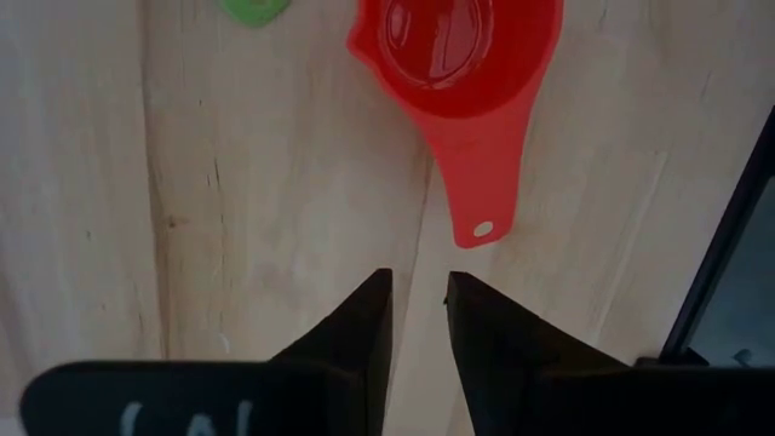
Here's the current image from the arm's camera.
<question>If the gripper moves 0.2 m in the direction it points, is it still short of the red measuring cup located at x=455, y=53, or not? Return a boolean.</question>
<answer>false</answer>
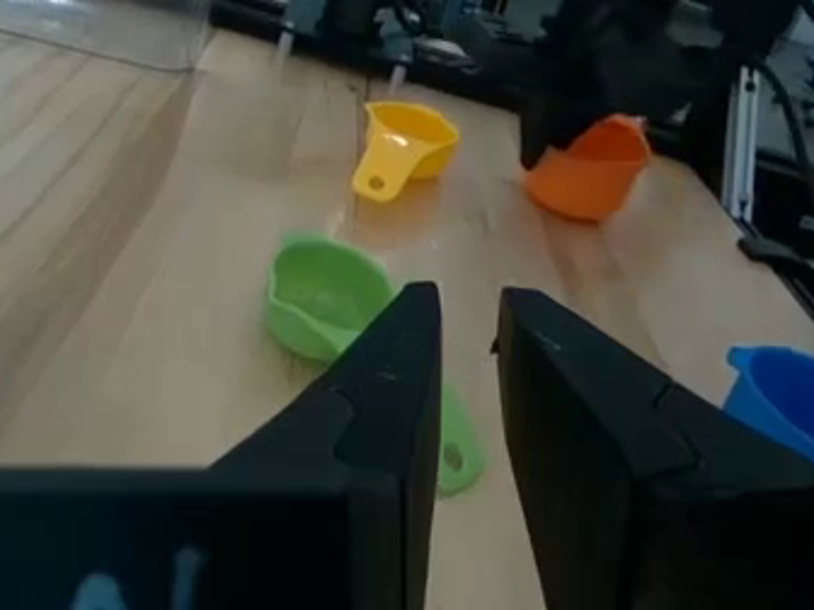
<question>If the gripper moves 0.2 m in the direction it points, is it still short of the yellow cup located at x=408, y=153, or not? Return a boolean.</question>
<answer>true</answer>
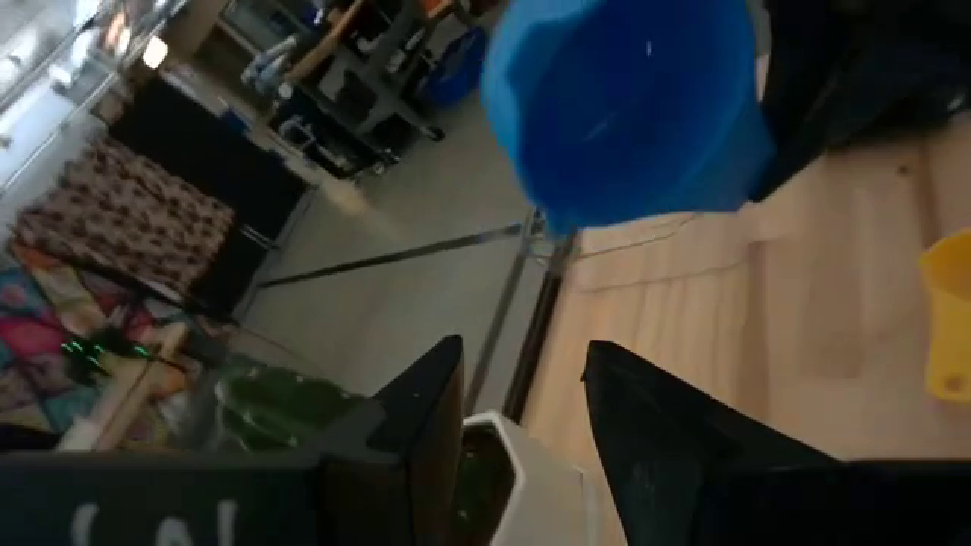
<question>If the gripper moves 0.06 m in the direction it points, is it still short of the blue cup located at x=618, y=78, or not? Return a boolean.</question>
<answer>true</answer>
